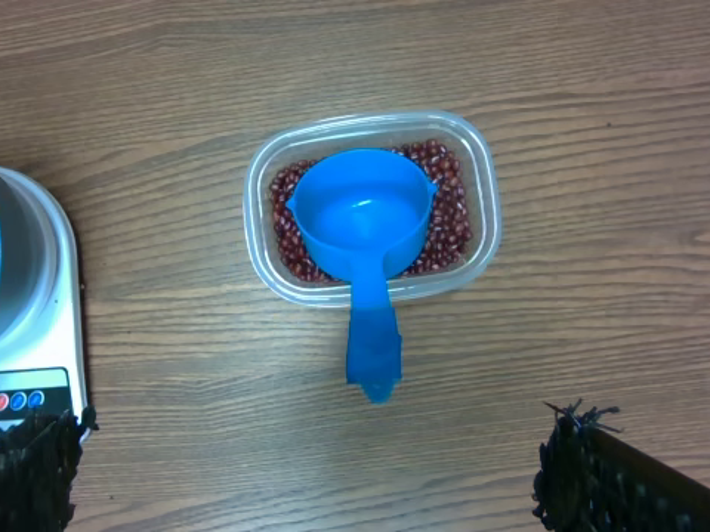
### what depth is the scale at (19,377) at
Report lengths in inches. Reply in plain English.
14.4in, roughly.

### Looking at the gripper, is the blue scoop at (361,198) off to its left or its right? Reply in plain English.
Easy: right.

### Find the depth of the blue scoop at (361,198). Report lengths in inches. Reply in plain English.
That's 13.1in.

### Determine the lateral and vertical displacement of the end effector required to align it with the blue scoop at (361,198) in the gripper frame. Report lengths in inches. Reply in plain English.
You'd move 1.2in right and 1.0in down.

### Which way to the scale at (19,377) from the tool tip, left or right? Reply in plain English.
Left, judging by the image.

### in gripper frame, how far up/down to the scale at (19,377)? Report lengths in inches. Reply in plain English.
Shift 6.3in down.

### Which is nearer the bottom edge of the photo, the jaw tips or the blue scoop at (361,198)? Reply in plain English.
The jaw tips are closer to the bottom edge than the blue scoop at (361,198).

